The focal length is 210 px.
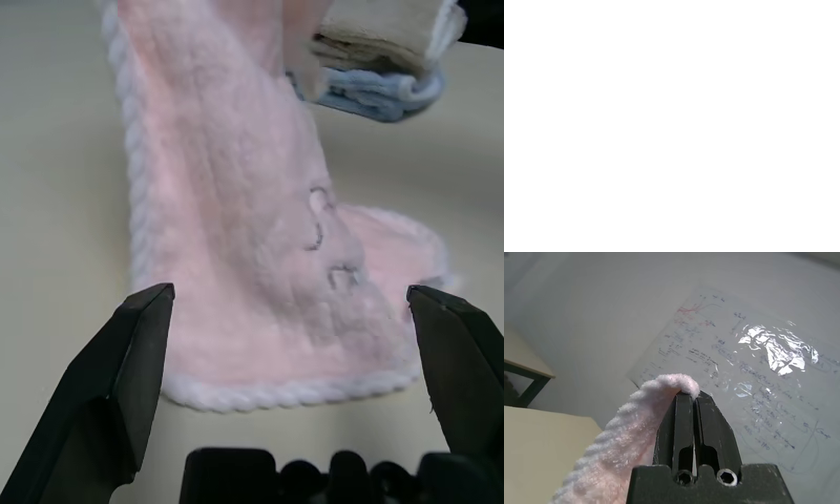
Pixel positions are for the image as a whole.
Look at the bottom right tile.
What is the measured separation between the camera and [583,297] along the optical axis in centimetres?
170.0

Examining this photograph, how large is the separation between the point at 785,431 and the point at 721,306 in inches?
31.72

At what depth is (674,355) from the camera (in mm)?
1330

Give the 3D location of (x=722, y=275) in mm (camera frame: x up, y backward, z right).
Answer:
(673, -1325, 341)

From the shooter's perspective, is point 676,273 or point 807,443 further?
point 676,273

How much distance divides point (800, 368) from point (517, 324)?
232.2 centimetres

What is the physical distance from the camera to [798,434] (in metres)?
1.021

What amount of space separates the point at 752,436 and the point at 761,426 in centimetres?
7.7

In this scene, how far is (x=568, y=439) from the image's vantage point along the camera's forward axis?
802 mm

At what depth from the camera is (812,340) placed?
1090 millimetres

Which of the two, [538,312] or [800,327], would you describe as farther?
[538,312]

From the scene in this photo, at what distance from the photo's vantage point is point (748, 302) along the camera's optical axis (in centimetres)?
124.0

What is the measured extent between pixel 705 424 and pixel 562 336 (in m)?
1.905

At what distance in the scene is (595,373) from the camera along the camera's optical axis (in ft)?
5.135

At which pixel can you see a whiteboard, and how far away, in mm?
(750, 372), 1153 mm

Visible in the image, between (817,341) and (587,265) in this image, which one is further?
(587,265)

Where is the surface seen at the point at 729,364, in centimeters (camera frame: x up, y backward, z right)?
(8.6, -120.1, 34.9)

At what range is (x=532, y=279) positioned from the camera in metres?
1.920
